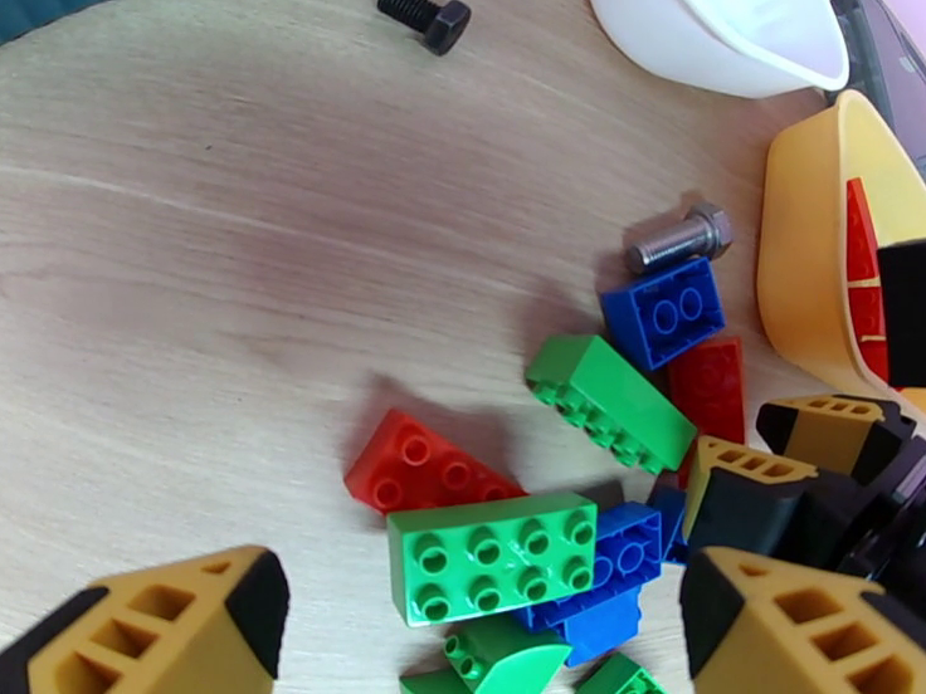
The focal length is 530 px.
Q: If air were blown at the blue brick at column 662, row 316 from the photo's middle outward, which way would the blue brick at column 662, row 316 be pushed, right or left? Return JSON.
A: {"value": "right"}
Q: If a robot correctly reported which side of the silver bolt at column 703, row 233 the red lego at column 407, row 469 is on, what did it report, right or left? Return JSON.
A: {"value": "left"}
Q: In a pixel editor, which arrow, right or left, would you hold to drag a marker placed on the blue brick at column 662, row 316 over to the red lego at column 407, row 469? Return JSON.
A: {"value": "left"}
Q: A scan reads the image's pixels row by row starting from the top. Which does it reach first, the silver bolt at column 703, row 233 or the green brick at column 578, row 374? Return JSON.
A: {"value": "the silver bolt"}
